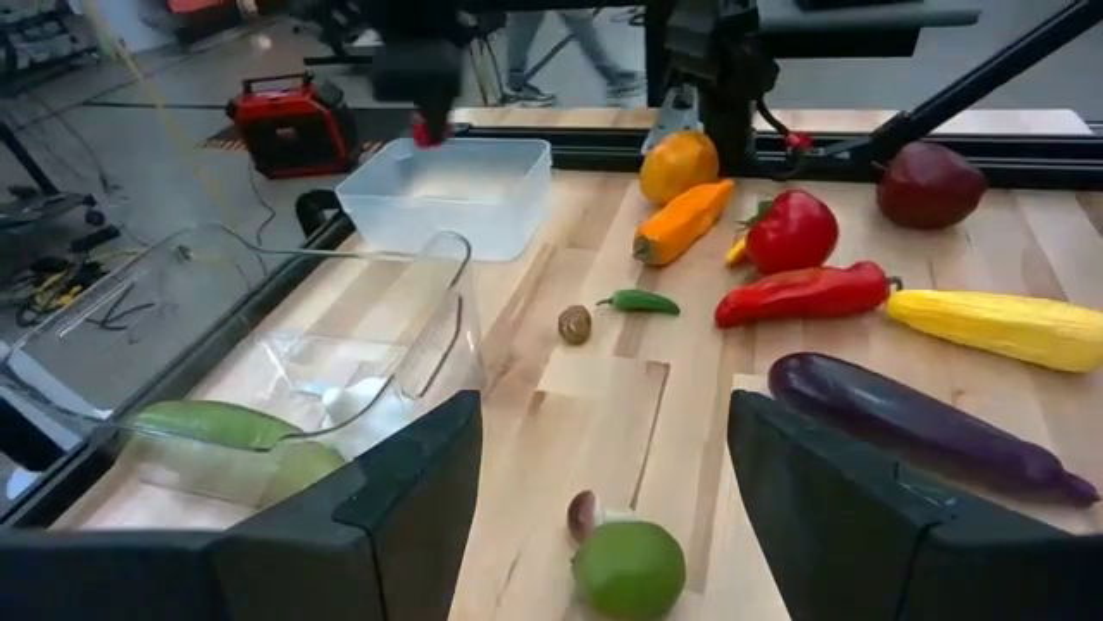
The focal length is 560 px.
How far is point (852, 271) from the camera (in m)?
0.401
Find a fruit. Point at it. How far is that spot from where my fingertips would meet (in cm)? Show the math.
Where the fingertips would meet: at (608, 413), depth: about 11.0 cm
Fruit: at (683, 161), depth: about 51.8 cm
Ahead = object depth - fingertip depth = 51.8 - 11.0 = 40.8 cm
Right of the fingertips: about 10.8 cm
Down from the fingertips: about -16.2 cm
Distance = sqrt(ahead^2 + right^2 + down^2) = sqrt(40.8^2 + 10.8^2 + (-16.2)^2) = 45.2 cm
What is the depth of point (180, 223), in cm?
254.4
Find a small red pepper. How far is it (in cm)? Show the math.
Position in the image: (817, 292)
Edges: (717, 305), (898, 282)
Size in pixels = sqrt((898 - 717)^2 + (305 - 282)^2) = 182 px
Physical size: about 13.5 cm
Depth = focal length * physical size / size in pixels = 560 * 13.5 / 182 = 41.5 cm
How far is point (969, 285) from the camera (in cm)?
41.8
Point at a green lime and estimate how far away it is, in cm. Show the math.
Position in the image: (629, 559)
Edges: (573, 570), (685, 570)
Size in pixels = 685 - 573 = 112 px
Physical size: about 5.3 cm
Depth = focal length * physical size / size in pixels = 560 * 5.3 / 112 = 26.5 cm
